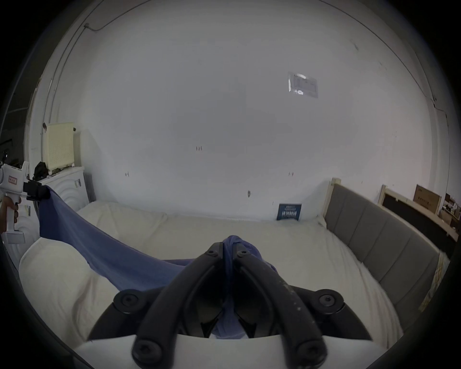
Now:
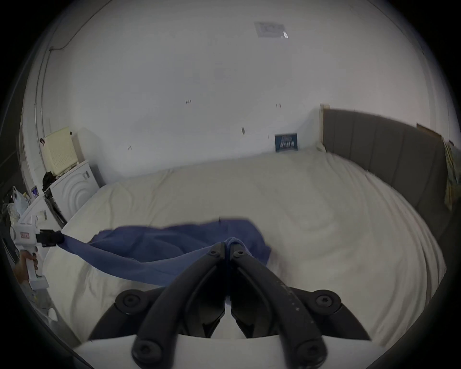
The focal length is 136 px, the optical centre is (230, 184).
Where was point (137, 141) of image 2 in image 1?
[136, 171]
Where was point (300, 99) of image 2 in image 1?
[314, 170]
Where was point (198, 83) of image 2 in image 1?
[214, 131]
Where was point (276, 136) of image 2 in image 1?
[280, 205]
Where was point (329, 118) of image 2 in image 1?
[338, 195]
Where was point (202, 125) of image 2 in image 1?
[208, 178]
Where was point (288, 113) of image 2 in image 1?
[298, 183]
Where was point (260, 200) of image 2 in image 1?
hidden
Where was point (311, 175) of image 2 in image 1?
[308, 265]
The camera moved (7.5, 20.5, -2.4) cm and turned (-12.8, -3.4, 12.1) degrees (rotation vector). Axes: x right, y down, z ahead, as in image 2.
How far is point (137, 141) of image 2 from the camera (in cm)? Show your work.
In image 1: (136, 171)
Lens distortion: too large to triangulate
Depth ~ 93.4 cm
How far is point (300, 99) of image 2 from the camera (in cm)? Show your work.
In image 1: (314, 170)
Lens distortion: too large to triangulate
Depth ~ 76.2 cm
